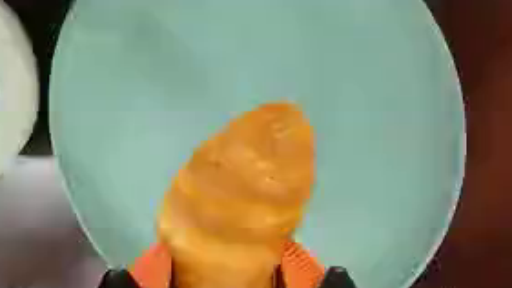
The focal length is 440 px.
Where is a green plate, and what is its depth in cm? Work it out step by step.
Pixel: (234, 6)
Edges: (53, 60), (463, 132)
Apparent size = sqrt((463 - 53)^2 + (132 - 60)^2) = 416 px
Actual size: about 24.5 cm
Depth = focal length * actual size / apparent size = 440 * 24.5 / 416 = 25.9 cm
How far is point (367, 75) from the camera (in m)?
0.225
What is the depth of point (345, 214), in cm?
25.1
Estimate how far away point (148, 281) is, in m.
0.159
